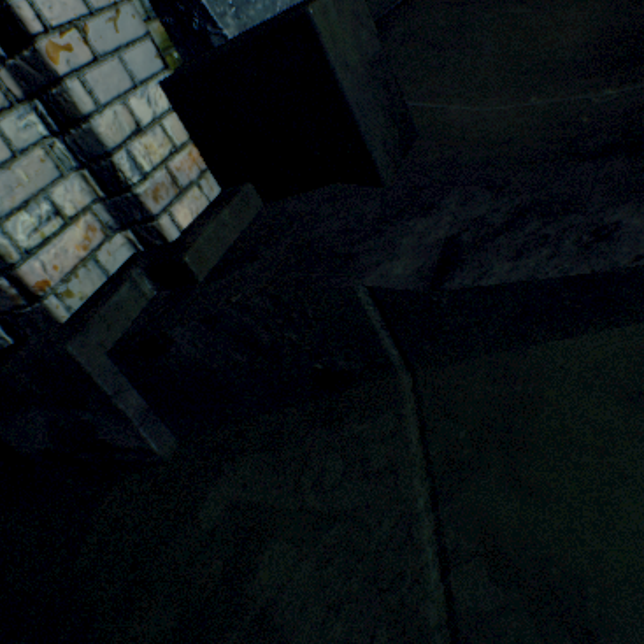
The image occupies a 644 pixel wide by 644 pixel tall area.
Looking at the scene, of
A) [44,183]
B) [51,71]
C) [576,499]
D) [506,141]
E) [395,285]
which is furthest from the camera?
[506,141]

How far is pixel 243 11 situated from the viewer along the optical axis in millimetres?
1678

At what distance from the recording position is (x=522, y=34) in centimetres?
220

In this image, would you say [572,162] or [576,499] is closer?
[576,499]

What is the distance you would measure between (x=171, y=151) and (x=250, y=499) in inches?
35.9

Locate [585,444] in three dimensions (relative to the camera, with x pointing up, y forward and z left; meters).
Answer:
(-0.20, 0.97, -0.44)

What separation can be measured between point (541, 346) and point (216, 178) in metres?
1.01

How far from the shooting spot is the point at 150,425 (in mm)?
1361

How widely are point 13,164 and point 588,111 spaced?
4.91ft

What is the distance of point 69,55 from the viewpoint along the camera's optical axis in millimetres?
1249

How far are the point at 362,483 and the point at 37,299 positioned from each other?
33.4 inches

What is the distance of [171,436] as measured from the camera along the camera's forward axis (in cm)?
141

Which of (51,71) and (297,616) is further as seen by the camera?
(51,71)

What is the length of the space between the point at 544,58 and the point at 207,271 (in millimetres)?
1461

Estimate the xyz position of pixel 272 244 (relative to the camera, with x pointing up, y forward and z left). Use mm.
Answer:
(190, 1347, 119)

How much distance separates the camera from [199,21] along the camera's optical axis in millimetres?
1602

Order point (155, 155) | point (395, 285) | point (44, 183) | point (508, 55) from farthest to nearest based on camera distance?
point (508, 55)
point (155, 155)
point (44, 183)
point (395, 285)

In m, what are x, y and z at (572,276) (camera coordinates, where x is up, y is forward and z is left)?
(0.09, 1.02, -0.46)

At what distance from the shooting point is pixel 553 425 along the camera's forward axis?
3.33 ft

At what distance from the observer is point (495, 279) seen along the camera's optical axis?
42.3 inches

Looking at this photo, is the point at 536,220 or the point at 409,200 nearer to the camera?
the point at 536,220

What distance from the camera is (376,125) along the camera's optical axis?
56.3 inches

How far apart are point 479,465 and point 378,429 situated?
0.76ft
